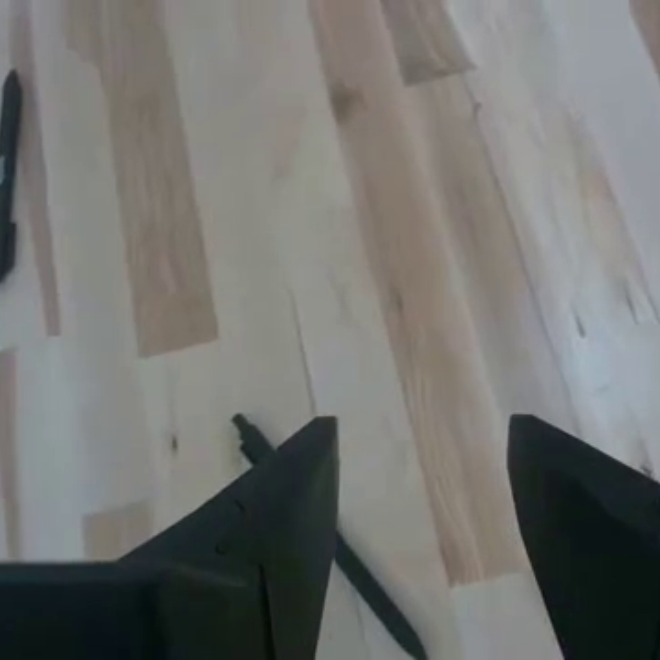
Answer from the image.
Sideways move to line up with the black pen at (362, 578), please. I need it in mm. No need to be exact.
14 mm left

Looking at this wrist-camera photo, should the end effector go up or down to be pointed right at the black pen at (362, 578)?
Down

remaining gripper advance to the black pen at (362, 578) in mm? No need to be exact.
About 121 mm

